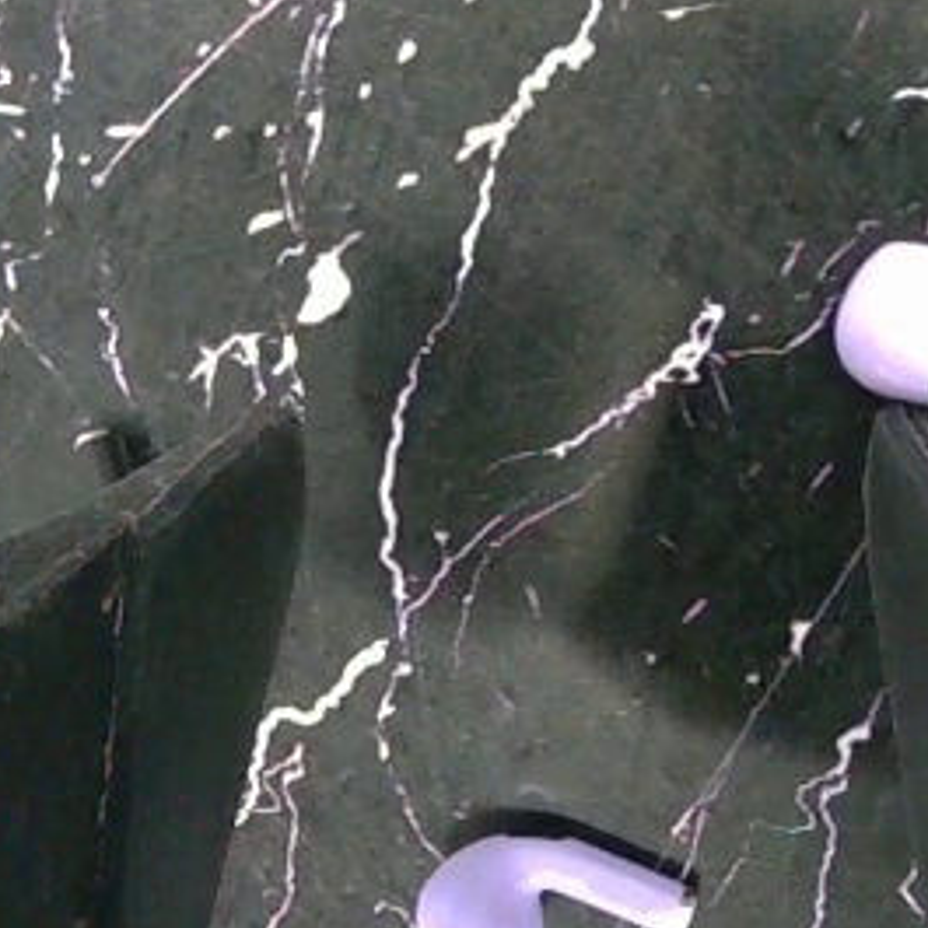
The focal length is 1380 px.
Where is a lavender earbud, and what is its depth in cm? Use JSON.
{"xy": [481, 919], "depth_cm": 16.3}
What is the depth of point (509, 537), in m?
0.167
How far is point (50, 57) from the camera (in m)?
0.170
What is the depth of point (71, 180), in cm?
17.2
